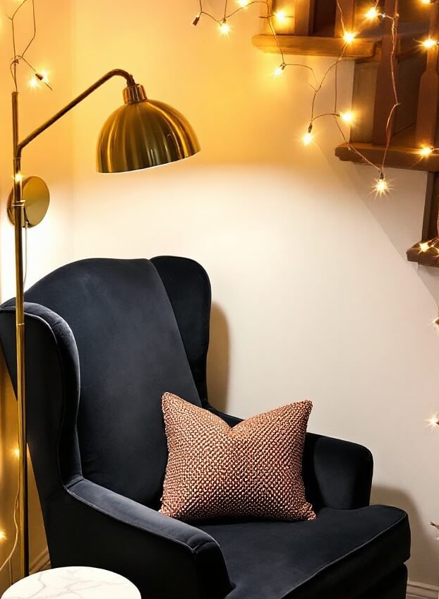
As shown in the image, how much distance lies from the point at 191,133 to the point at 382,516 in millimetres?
1051

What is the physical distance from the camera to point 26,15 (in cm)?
258

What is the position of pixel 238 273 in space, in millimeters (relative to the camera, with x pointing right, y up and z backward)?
(56, 76, -2904)

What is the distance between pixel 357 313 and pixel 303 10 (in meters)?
0.83

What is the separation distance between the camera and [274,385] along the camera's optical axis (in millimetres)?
2944

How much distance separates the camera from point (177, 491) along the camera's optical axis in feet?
8.09

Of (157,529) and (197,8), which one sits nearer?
(157,529)

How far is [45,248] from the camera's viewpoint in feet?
9.31

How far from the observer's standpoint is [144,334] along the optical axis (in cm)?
265

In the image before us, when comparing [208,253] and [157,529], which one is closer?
[157,529]

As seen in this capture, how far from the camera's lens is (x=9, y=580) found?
8.93 feet

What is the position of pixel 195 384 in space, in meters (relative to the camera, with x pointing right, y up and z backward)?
(-0.07, -0.24, -2.86)

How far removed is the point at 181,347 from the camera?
277 cm

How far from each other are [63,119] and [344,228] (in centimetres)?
87

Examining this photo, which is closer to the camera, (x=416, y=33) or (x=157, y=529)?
(x=157, y=529)

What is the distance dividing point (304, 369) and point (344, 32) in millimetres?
963

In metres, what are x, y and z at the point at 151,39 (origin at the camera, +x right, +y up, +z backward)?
(-0.19, 0.74, -2.85)

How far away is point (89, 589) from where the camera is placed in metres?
2.09

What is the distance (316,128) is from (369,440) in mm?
886

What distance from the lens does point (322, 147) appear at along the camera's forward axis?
2734 mm

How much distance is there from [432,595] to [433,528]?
0.63 ft
